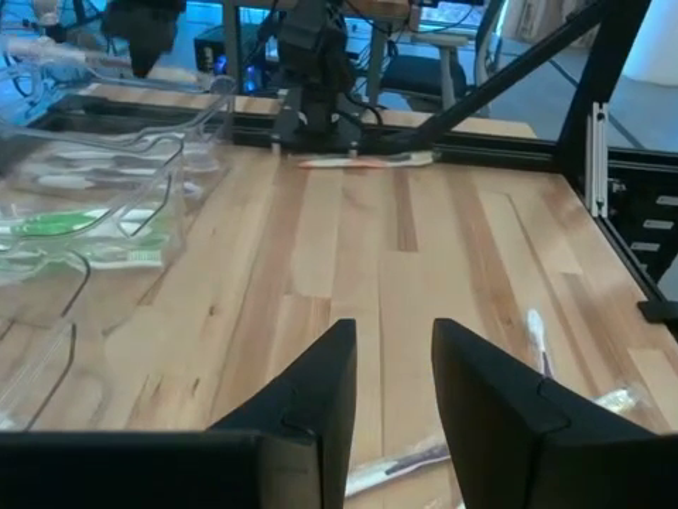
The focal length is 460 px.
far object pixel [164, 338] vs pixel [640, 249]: pixel [640, 249]
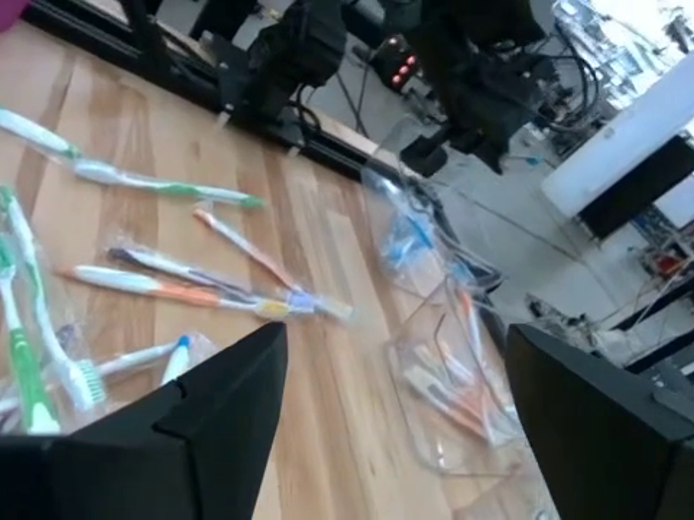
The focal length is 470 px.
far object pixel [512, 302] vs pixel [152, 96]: pixel [512, 302]
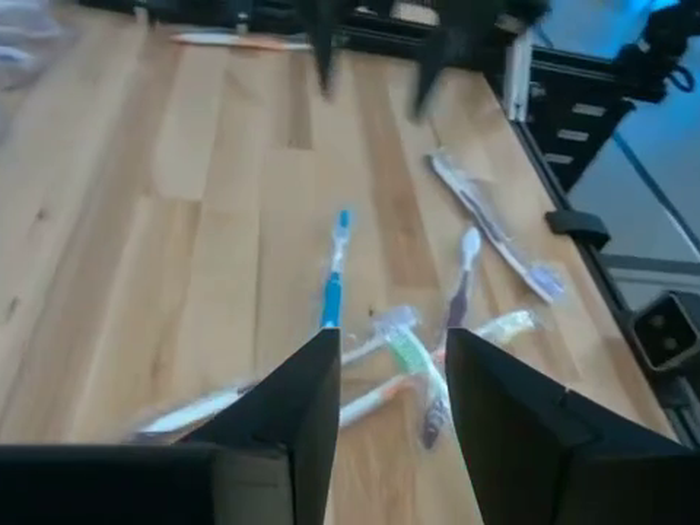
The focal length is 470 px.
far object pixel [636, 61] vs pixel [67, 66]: pixel [636, 61]
